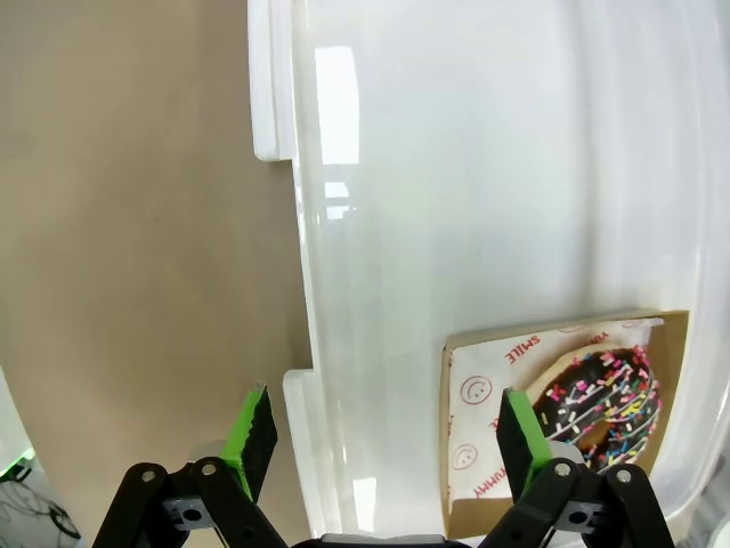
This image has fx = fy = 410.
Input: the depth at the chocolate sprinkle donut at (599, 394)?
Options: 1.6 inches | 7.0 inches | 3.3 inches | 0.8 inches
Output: 7.0 inches
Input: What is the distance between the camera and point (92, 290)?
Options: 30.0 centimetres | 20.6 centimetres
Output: 20.6 centimetres
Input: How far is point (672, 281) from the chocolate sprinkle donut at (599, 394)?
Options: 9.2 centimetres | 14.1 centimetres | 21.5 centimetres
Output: 9.2 centimetres
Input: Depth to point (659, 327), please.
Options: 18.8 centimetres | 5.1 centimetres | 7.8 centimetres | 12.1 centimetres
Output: 18.8 centimetres
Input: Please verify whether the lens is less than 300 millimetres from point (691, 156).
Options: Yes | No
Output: Yes
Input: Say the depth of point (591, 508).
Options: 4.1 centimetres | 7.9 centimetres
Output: 7.9 centimetres
